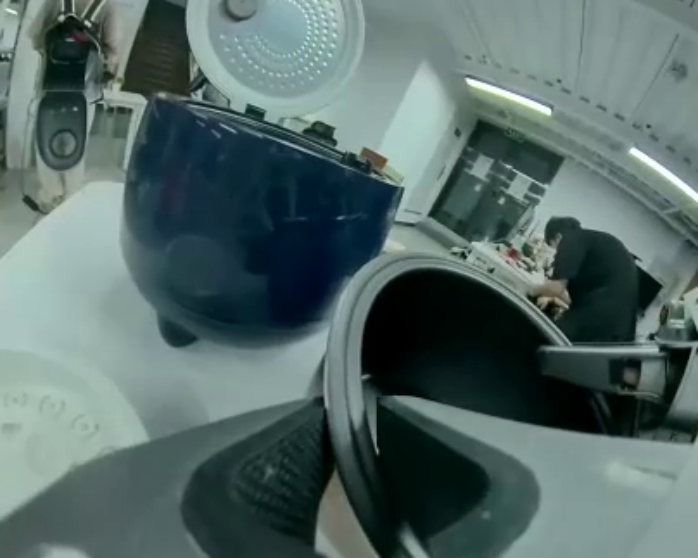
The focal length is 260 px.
Question: What distance separates the spot at pixel (488, 166) from the camera? Measure in centimetres.
Answer: 439

Question: How far off is the spot at pixel (538, 137) from whoever took this picture? Measure in centimetres.
Answer: 331

Question: The spot at pixel (211, 249): less than 9 cm from camera?
Answer: no

Question: For the log: distance between the spot at pixel (427, 177) and the spot at pixel (275, 94)? Measure in centimetres.
Answer: 466

Question: depth from camera for the spot at pixel (427, 177)
Measure in centimetres.
Answer: 443

Question: What depth would a depth sensor at the camera report for the spot at pixel (275, 94)? Measure in centimetres.
Answer: 33

